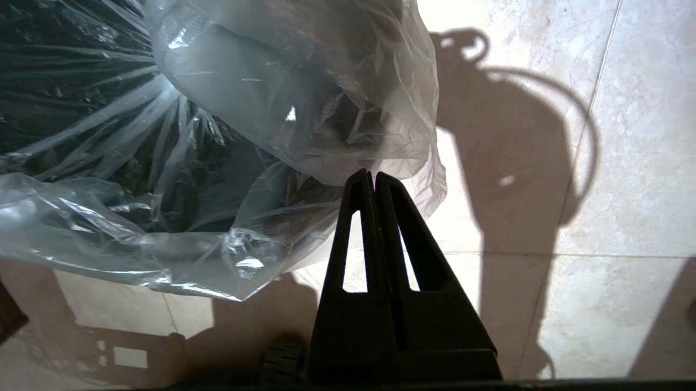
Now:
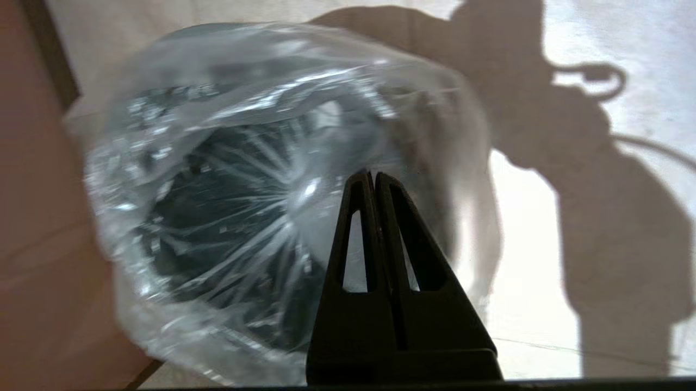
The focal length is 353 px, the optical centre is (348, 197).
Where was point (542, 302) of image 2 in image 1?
[448, 208]
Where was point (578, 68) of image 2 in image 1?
out of view
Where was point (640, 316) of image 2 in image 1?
[530, 212]
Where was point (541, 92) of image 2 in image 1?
out of view
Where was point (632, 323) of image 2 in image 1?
[523, 219]
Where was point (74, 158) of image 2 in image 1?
out of view
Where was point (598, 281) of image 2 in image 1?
[498, 181]
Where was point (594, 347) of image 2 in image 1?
[491, 247]
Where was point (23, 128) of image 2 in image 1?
out of view
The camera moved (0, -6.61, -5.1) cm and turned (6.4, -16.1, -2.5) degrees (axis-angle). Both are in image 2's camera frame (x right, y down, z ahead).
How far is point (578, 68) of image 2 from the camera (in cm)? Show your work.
Same point in image 1: out of view, so can't triangulate
Estimated depth ≈ 36.1 cm
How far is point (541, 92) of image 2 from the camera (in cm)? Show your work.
Same point in image 1: out of view, so can't triangulate
Estimated depth ≈ 38.2 cm
